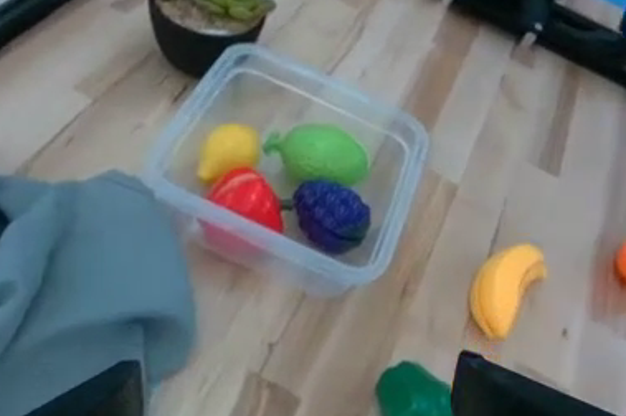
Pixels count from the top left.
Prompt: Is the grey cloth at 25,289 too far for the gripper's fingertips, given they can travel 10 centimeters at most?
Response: yep

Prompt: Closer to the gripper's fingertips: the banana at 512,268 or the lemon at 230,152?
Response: the lemon

